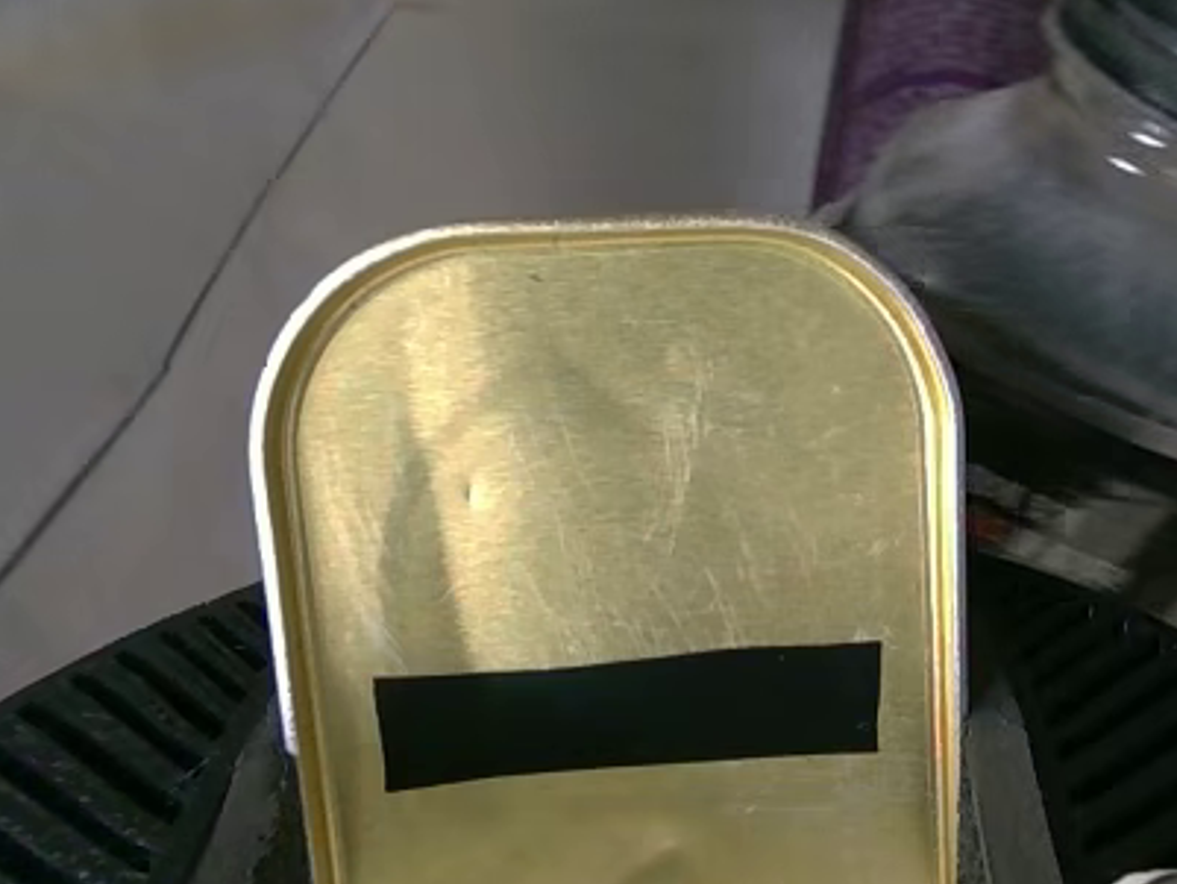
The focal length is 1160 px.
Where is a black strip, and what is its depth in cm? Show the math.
Position in the image: (805, 700)
Endpoints: (383, 735), (878, 695)
Size in the image = √((878 - 383)² + (735 - 695)²) = 497 px
Actual size ≈ 4.0 cm
Depth = focal length · actual size / size in the image = 1160 · 4.0 / 497 = 9.3 cm
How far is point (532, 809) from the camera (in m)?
0.094
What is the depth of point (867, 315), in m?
0.093
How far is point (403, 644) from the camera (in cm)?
9.1
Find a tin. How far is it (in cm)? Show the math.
Position in the image: (609, 486)
Endpoints: (285, 721), (957, 715)
Size in the image = √((957 - 285)² + (721 - 715)²) = 672 px
Actual size ≈ 5.3 cm
Depth = focal length · actual size / size in the image = 1160 · 5.3 / 672 = 9.1 cm
